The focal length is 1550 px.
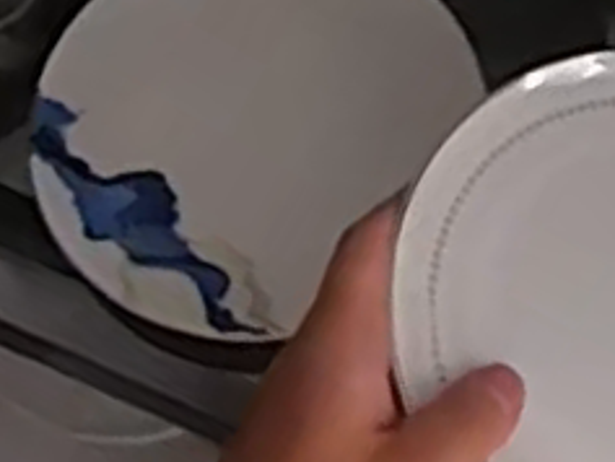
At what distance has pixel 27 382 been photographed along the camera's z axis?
0.929m

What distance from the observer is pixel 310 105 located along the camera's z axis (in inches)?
28.52

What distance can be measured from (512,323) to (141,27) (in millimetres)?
276

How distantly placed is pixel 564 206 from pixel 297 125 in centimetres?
23.3

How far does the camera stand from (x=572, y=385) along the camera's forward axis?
49.1 cm

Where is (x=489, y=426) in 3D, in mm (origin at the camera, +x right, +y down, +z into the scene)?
(54, 58, 459)

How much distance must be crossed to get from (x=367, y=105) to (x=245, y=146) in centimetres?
6.1

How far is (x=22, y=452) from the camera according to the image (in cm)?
95.1

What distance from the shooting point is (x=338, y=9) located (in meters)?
0.726

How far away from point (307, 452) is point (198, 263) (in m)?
0.213

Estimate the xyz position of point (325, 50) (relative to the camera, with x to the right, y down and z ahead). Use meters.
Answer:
(0.009, -0.084, 0.726)

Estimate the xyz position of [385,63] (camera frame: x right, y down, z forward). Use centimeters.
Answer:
(3.7, -7.9, 72.9)

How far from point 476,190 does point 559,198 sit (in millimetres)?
30

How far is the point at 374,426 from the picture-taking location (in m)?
0.448

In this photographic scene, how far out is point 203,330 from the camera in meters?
0.629

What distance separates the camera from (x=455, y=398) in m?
0.462

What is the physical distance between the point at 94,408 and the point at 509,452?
1.580ft

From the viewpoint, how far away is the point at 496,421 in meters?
0.461
